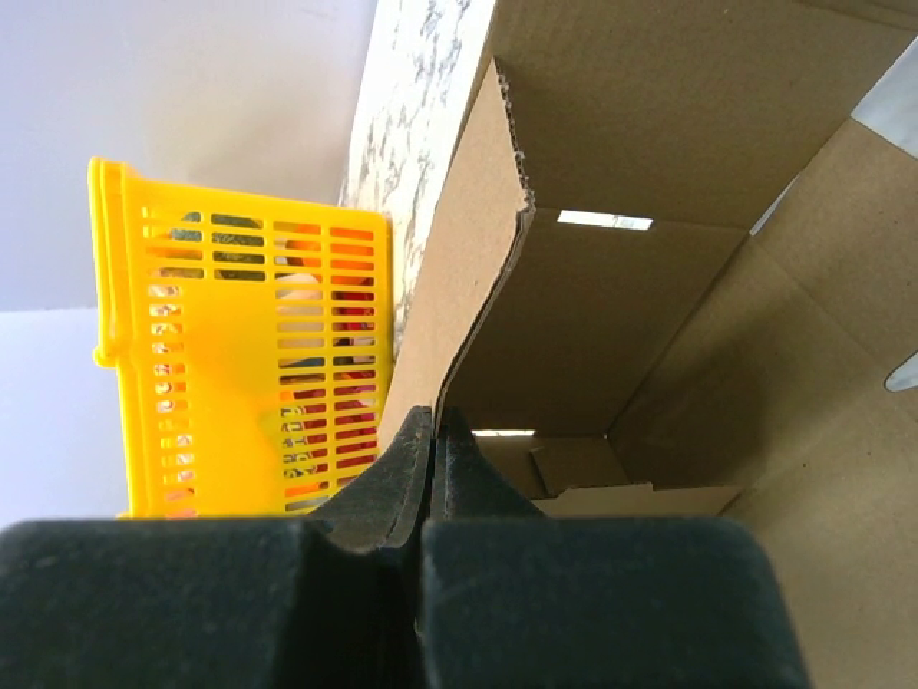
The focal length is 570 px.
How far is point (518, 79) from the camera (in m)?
0.123
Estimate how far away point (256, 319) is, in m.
0.489
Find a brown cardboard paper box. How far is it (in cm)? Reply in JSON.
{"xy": [683, 352], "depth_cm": 20.9}
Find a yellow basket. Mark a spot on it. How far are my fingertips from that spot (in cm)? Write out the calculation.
Where the fingertips would meet: at (439, 422), depth: about 14.9 cm
Yellow basket: at (247, 305), depth: about 48.3 cm
Ahead = object depth - fingertip depth = 48.3 - 14.9 = 33.4 cm
Right of the fingertips: about -17.9 cm
Down from the fingertips: about -5.6 cm
Distance = sqrt(ahead^2 + right^2 + down^2) = sqrt(33.4^2 + (-17.9)^2 + (-5.6)^2) = 38.3 cm
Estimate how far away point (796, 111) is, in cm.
14.6
